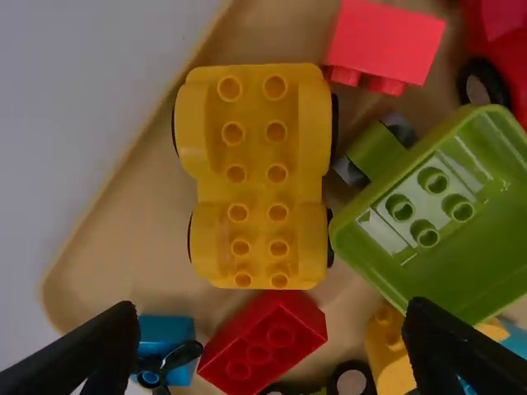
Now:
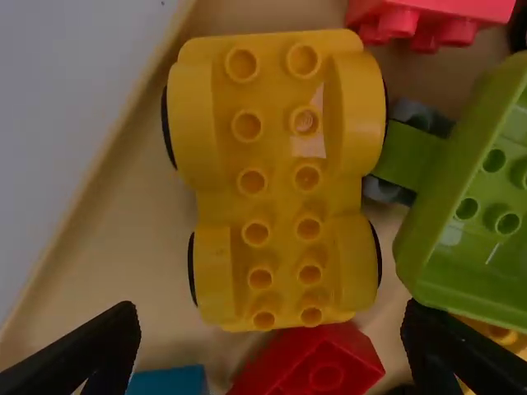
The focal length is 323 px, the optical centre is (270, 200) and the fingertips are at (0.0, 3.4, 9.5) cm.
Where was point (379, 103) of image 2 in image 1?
[327, 122]
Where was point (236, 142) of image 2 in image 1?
[224, 145]
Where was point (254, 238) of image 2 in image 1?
[236, 216]
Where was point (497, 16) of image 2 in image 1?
[412, 80]
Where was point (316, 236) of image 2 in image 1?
[283, 219]
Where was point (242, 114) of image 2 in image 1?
[229, 125]
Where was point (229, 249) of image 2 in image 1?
[217, 224]
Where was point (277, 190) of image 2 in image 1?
[254, 182]
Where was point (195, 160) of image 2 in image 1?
[193, 157]
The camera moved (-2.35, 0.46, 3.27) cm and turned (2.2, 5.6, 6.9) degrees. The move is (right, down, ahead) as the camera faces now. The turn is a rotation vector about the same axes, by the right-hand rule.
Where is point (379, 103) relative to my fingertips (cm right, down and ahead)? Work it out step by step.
In image 1: (327, 122)
Lens distortion: small
Without the rotation = (327, 122) rotated by (-2.2, -5.6, -6.9) degrees = (286, 132)
Shift in x = 286 - 379 = -93 px
Pixels from centre = 286 - 270 = 16 px
Depth = (focal length * move right - pixels from centre * move ahead) / shift = (323 * (-2.35) - 16 * 3.27) / (-93) = (-759.05 - 52.32) / (-93) = -811.37 / (-93) = 8.7 cm
Right of the camera = (x - centre x) * depth / focal length = (379 - 270) * 8.7 / 323 = 2.9 cm
Down from the camera = (y - centre y) * depth / focal length = (103 - 200) * 8.7 / 323 = -2.6 cm
From the fingertips = (right, down, depth) - fingertips = (2.9, -2.6, 8.7) - (0.0, 3.4, 9.5) = (2.9, -6.0, -0.8) cm
Between the fingers? no
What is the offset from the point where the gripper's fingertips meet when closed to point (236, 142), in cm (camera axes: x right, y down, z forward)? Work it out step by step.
In image 1: (224, 145)
Lens distortion: small
Without the rotation = (224, 145) rotated by (-2.2, -5.6, -6.9) degrees = (186, 165)
Shift in x = 186 - 236 = -50 px
Pixels from centre = 186 - 270 = -84 px
Depth = (focal length * move right - pixels from centre * move ahead) / shift = (323 * (-2.35) - (-84) * 3.27) / (-50) = (-759.05 - (-274.68)) / (-50) = -484.37 / (-50) = 9.7 cm
Right of the camera = (x - centre x) * depth / focal length = (236 - 270) * 9.7 / 323 = -1.0 cm
Down from the camera = (y - centre y) * depth / focal length = (142 - 200) * 9.7 / 323 = -1.7 cm
From the fingertips = (right, down, depth) - fingertips = (-1.0, -1.7, 9.7) - (0.0, 3.4, 9.5) = (-1.0, -5.1, 0.2) cm
Between the fingers? no
